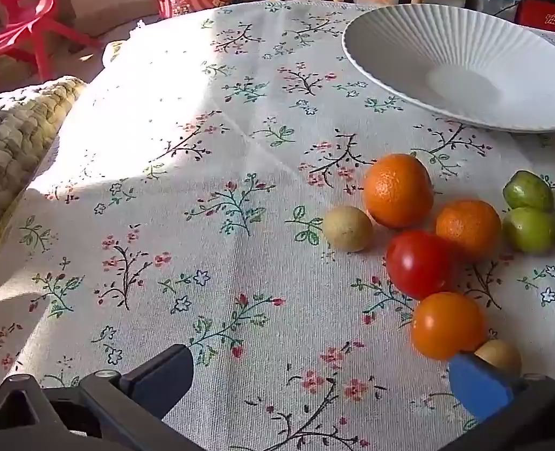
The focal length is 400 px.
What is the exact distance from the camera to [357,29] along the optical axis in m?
0.304

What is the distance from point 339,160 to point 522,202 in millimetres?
119

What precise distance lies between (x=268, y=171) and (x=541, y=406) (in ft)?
0.706

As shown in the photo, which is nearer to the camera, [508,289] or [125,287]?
[508,289]

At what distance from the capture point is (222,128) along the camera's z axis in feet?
0.975

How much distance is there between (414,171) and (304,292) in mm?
86

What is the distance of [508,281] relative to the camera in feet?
0.624

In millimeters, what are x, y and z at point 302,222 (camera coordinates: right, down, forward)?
(15, -2, 233)

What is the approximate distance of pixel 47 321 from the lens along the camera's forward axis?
0.207m

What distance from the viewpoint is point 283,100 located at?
308mm

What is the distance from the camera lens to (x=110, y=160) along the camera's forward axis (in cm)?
29.0

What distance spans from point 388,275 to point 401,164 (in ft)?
0.200

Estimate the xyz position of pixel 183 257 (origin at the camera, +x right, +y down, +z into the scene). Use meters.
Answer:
(-0.054, 0.018, 0.226)

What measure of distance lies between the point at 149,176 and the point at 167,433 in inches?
8.96

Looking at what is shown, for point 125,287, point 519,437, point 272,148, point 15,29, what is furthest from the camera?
point 15,29

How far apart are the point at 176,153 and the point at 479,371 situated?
0.810 feet

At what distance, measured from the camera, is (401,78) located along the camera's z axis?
0.293m

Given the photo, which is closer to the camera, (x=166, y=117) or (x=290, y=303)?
(x=290, y=303)

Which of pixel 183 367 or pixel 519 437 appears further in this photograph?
pixel 183 367

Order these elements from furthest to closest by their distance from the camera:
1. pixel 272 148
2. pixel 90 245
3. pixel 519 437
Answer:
1. pixel 272 148
2. pixel 90 245
3. pixel 519 437

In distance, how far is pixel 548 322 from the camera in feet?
0.556

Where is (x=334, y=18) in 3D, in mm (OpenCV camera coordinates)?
(57, -233, 404)

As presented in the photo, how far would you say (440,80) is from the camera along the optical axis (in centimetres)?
30.5
